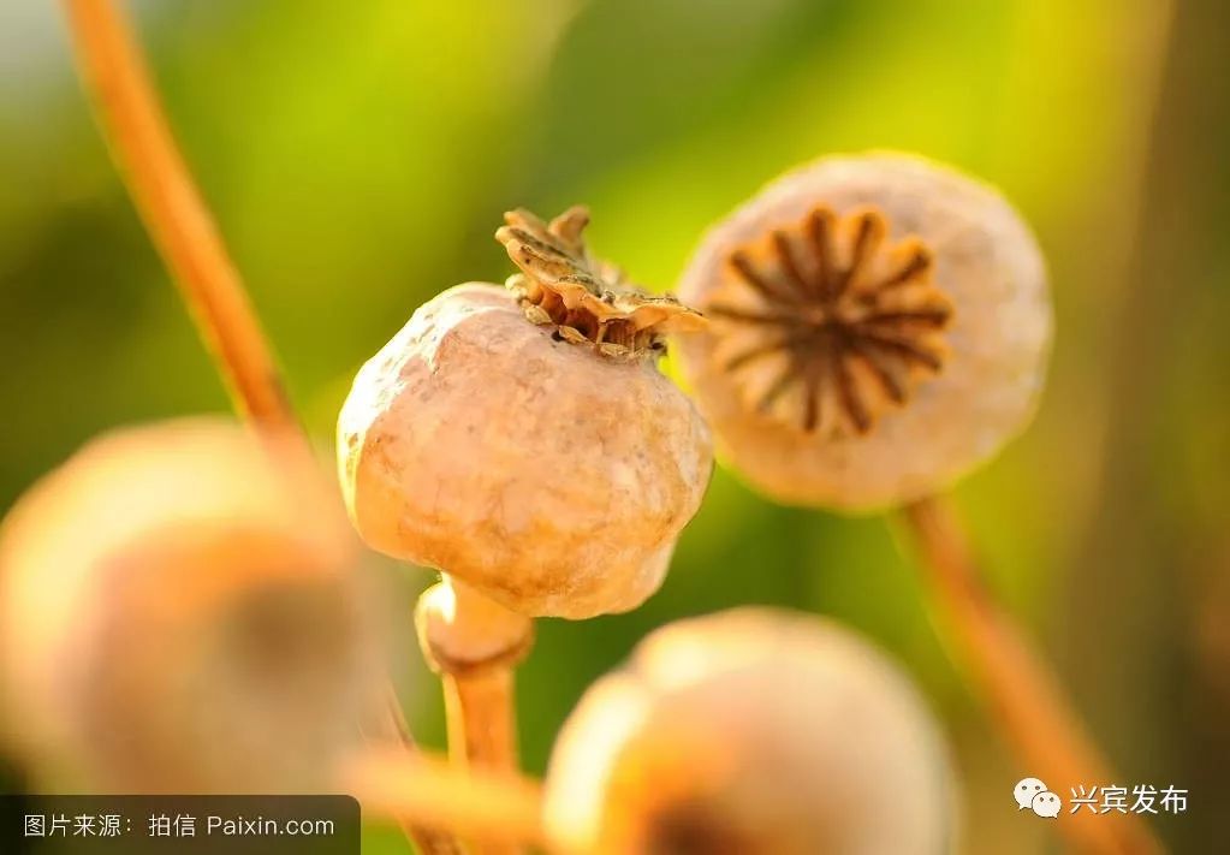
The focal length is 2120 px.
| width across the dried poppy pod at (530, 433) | 3.7 cm |
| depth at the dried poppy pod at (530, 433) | 20.9 cm |
